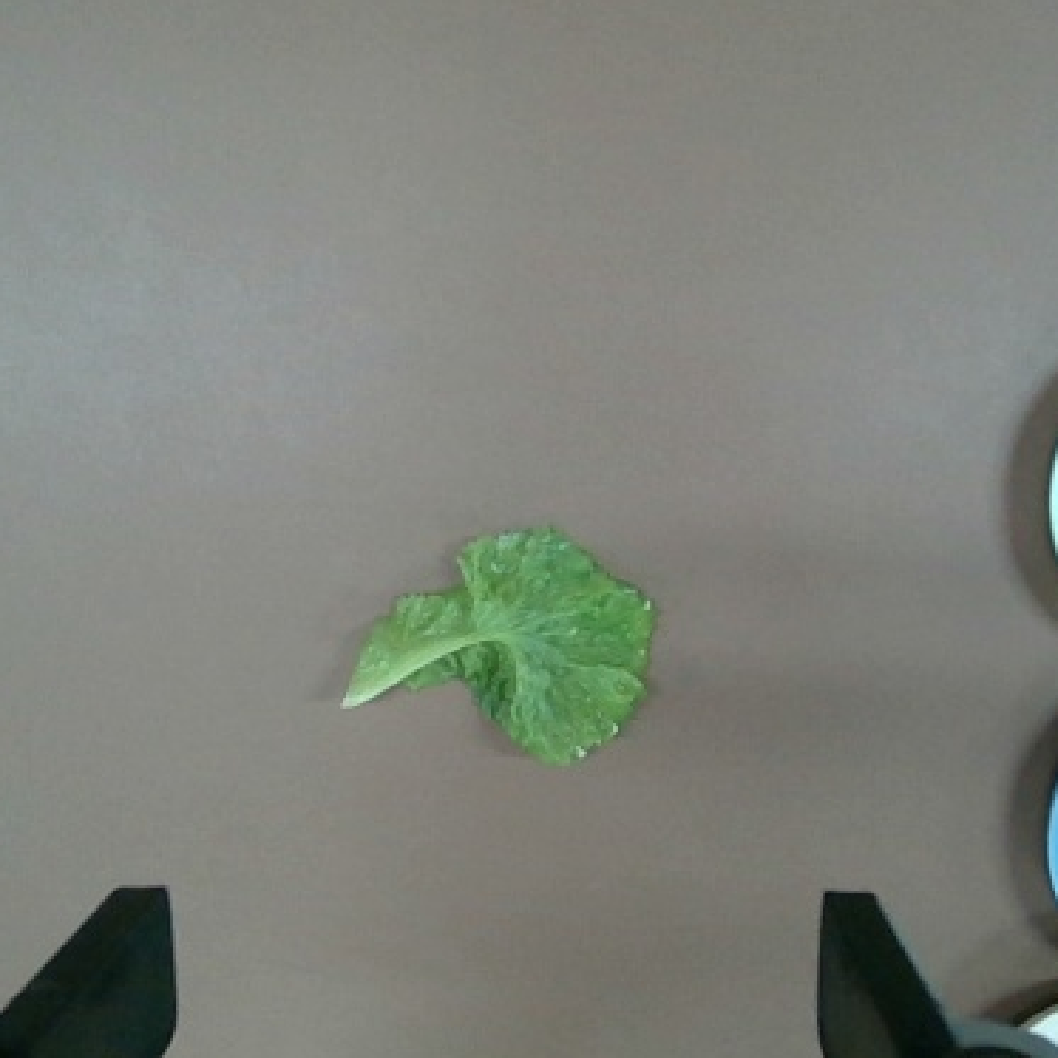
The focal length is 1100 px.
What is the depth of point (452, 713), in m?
0.620
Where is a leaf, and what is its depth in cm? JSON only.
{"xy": [546, 639], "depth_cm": 60.5}
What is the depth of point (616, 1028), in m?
0.646
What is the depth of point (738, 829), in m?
0.641
